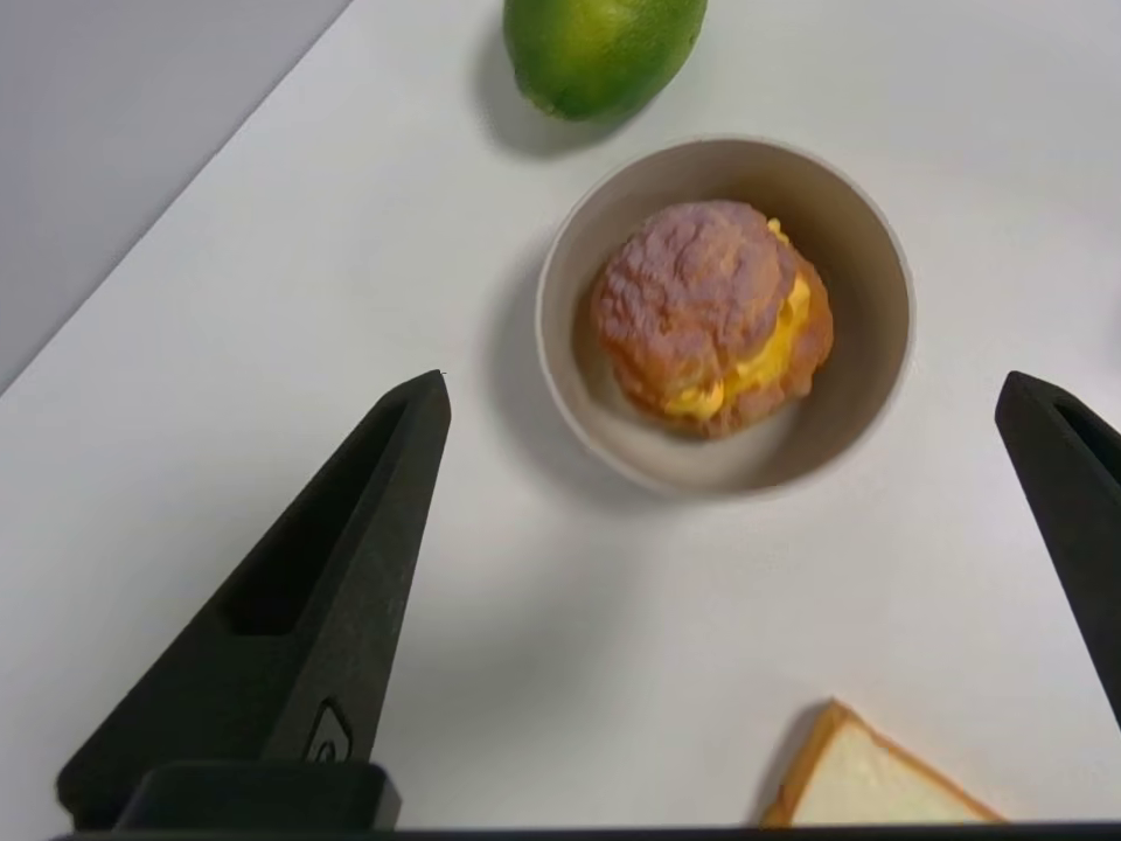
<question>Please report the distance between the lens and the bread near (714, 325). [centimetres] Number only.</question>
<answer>26</answer>
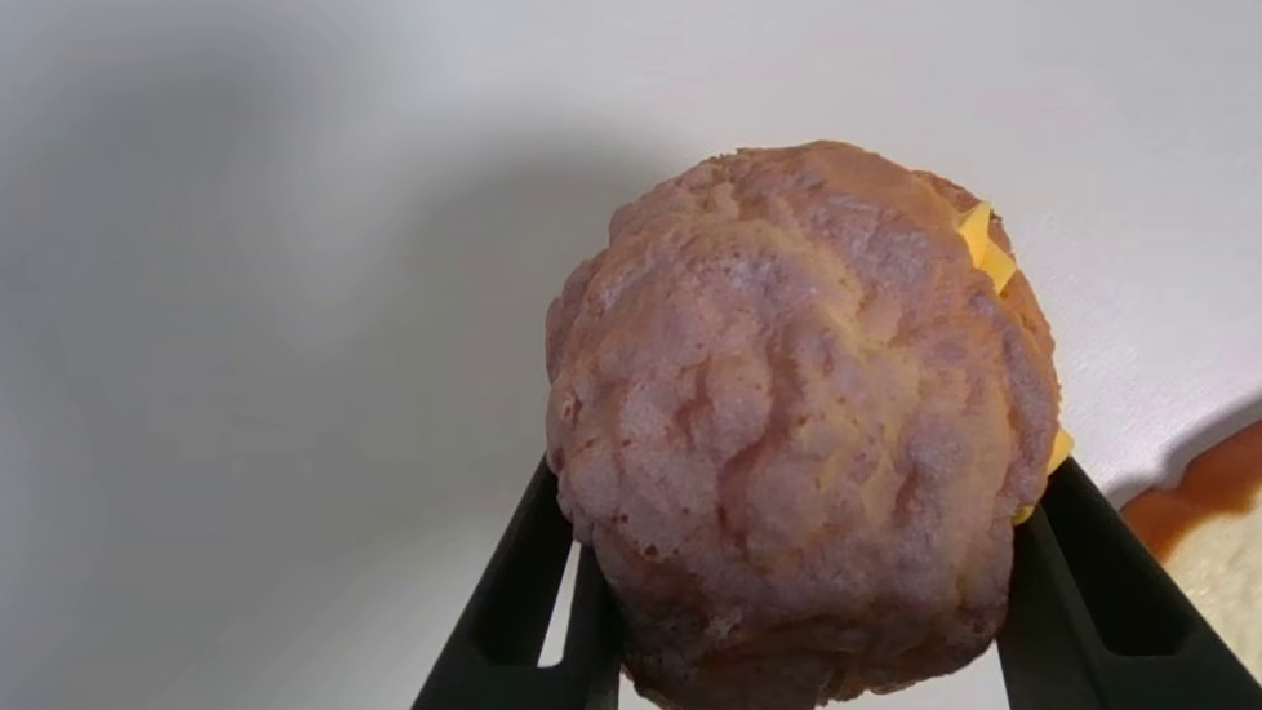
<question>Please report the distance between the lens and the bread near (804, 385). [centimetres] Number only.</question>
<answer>8</answer>
